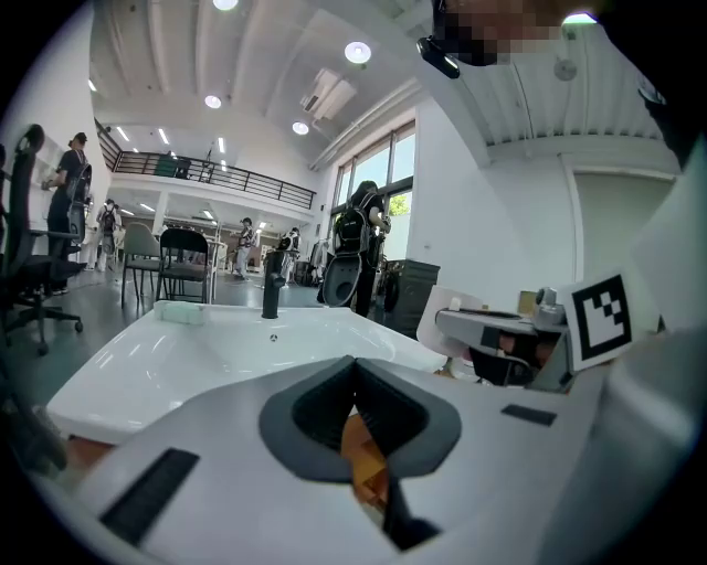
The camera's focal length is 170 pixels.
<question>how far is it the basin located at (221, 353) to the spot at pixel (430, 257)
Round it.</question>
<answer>About 2.7 metres apart.</answer>
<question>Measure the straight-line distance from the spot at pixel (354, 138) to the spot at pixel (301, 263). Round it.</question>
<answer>Somewhere around 4.5 metres.</answer>
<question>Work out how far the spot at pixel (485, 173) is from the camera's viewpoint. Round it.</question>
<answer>The spot at pixel (485, 173) sits about 1.7 metres away.</answer>
